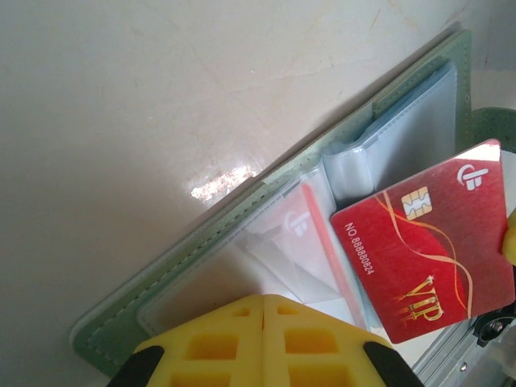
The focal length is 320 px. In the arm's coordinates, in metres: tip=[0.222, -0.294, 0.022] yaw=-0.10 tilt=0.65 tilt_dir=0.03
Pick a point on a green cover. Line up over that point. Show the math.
Green cover: pixel (108, 332)
Going straight down, the gripper lands at: (250, 299)
Offset right in the image: about -0.040 m
Offset up in the image: about 0.011 m (as if seen from straight overhead; perspective puts the point's pixel below the landing spot)
Image right, in the arm's axes = (cos(yaw), sin(yaw)) = (cos(-0.10), sin(-0.10)) = (0.995, -0.100)
Image up, in the arm's axes = (-sin(yaw), cos(yaw)) = (0.100, 0.995)
Move = offset right * image right + offset up * image up = -0.040 * (0.995, -0.100) + 0.011 * (0.100, 0.995) = (-0.039, 0.015) m
Target = tip + move = (0.222, -0.294) + (-0.039, 0.015) = (0.183, -0.279) m
Length of the move = sqrt((-0.039)^2 + 0.015^2) = 0.042 m
Already lined up (within 0.02 m)? 0.042 >= 0.02, so no
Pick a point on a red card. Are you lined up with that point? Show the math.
Red card: pixel (422, 241)
Going straight down, the gripper lands at: (250, 299)
Offset right in the image: about 0.054 m
Offset up in the image: about 0.011 m
Image right, in the arm's axes = (cos(yaw), sin(yaw)) = (cos(-0.10), sin(-0.10)) = (0.995, -0.100)
Image up, in the arm's axes = (-sin(yaw), cos(yaw)) = (0.100, 0.995)
Move = offset right * image right + offset up * image up = 0.054 * (0.995, -0.100) + 0.011 * (0.100, 0.995) = (0.055, 0.006) m
Target = tip + move = (0.222, -0.294) + (0.055, 0.006) = (0.277, -0.288) m
Length of the move = sqrt(0.055^2 + 0.006^2) = 0.055 m
Lined up (within 0.02 m)? 0.055 >= 0.02, so no
